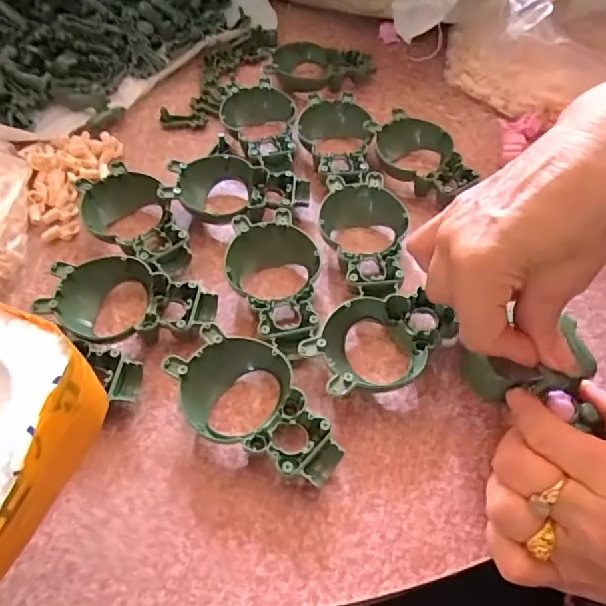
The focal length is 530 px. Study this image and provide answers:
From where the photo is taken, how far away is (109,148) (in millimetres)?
426

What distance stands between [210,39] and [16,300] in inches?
12.61

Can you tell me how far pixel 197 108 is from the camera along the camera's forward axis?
18.41 inches

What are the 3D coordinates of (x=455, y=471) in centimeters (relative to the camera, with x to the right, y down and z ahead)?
(8.1, 8.9, 28.0)

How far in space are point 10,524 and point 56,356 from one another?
0.146ft

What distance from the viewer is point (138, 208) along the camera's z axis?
398 millimetres

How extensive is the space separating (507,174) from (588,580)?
186mm

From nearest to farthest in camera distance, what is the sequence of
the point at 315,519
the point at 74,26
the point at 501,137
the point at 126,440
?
the point at 315,519 < the point at 126,440 < the point at 501,137 < the point at 74,26

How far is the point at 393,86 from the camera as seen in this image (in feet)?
1.647

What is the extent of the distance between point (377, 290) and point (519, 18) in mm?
237

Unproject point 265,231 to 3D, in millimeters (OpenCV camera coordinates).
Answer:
(-25, -47, 350)

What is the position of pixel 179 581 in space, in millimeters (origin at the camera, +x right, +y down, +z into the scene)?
(-58, 131, 248)

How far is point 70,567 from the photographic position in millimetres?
252

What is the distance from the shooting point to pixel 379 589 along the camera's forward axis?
247 mm

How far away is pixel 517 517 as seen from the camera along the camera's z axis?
23.8 cm

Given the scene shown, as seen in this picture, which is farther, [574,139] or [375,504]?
[375,504]

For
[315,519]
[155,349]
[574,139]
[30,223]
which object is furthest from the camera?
[30,223]

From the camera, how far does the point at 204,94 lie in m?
0.488

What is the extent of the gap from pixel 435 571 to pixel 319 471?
2.79 inches

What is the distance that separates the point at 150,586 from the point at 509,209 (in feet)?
0.778

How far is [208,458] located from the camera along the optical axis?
0.930 ft

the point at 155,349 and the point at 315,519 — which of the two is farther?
the point at 155,349

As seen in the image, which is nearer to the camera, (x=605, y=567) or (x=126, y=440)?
(x=605, y=567)
